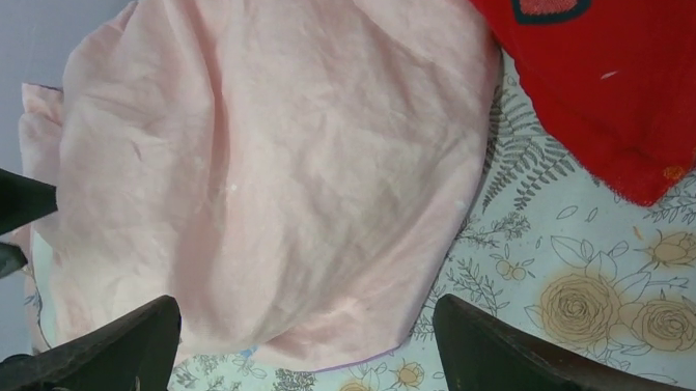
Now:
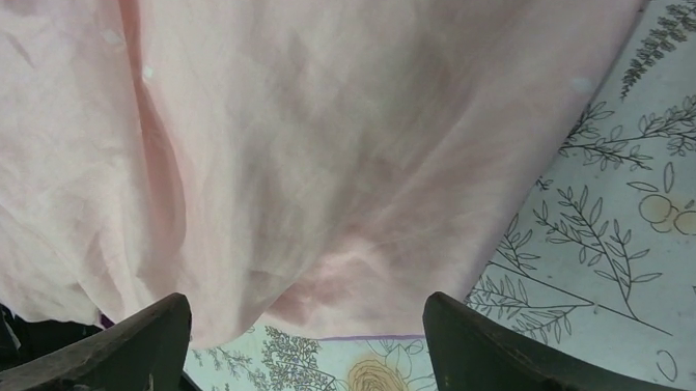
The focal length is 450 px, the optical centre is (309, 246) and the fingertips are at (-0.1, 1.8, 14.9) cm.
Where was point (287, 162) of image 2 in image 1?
[306, 237]
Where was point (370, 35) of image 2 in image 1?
[354, 175]
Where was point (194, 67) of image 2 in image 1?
[262, 184]
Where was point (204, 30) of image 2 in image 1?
[271, 166]
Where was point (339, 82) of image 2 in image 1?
[339, 196]
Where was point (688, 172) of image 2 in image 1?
[514, 248]
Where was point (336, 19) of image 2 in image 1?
[338, 166]
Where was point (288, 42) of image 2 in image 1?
[315, 175]
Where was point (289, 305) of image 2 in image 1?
[294, 346]
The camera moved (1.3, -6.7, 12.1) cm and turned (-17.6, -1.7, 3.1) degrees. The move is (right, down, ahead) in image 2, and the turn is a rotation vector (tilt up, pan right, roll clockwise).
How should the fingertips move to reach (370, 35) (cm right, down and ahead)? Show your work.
In image 1: (354, 175)
Lens distortion: small
Without the rotation = (354, 175) rotated by (17.6, 1.7, -3.1) degrees = (365, 17)
Parallax in y = 17 - 35 = -18 px
Pixels from centre = 17 - 246 = -229 px
Depth = (focal length * move down - pixels from centre * move ahead) / parallax = (450 * (-6.7) - (-229) * 12.1) / (-18) = (-3015 - (-2770.9)) / (-18) = -244.1 / (-18) = 13.6 cm
Right of the camera = (x - centre x) * depth / focal length = (370 - 309) * 13.6 / 450 = 1.8 cm
Down from the camera = (y - centre y) * depth / focal length = (35 - 246) * 13.6 / 450 = -6.4 cm
Offset = (right, down, depth) - fingertips = (1.8, -6.4, 13.6) - (-0.1, 1.8, 14.9) = (1.9, -8.2, -1.3) cm
Would closing now pinch that exact spot? no
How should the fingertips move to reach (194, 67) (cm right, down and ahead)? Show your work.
In image 1: (262, 184)
Lens distortion: small
Without the rotation = (262, 184) rotated by (17.6, 1.7, -3.1) degrees = (264, 35)
Parallax in x = 264 - 194 = 70 px
Pixels from centre = 264 - 309 = -45 px
Depth = (focal length * move right - pixels from centre * move ahead) / parallax = (450 * 1.3 - (-45) * 12.1) / 70 = (585 - (-544.5)) / 70 = 1129.5 / 70 = 16.1 cm
Right of the camera = (x - centre x) * depth / focal length = (194 - 309) * 16.1 / 450 = -4.1 cm
Down from the camera = (y - centre y) * depth / focal length = (67 - 246) * 16.1 / 450 = -6.4 cm
Offset = (right, down, depth) - fingertips = (-4.1, -6.4, 16.1) - (-0.1, 1.8, 14.9) = (-4.0, -8.2, 1.2) cm
Would closing now pinch that exact spot? no
